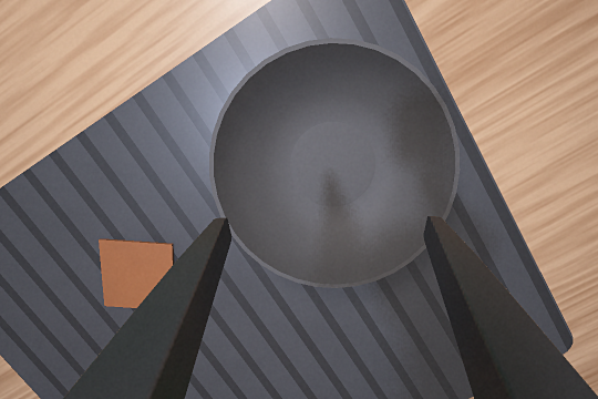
**Let me know the depth of the bowl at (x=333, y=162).
A. 270 mm
B. 411 mm
C. 177 mm**
A

**side-to-side offset of pixel (x=264, y=328) from fingertips
A. right 56 mm
B. left 56 mm**
B

**Relative to the gripper, how far over to the left or right is the bowl? A rough figure will do.**
Right 7 mm.

**how far in front of the tool tip is the tile, along the approach
A. 69 mm
B. 329 mm
C. 196 mm
D. 116 mm**
D

**Estimate the distance between the fingertips and pixel (x=150, y=150).
A. 224 mm
B. 819 mm
C. 117 mm
D. 428 mm**
A

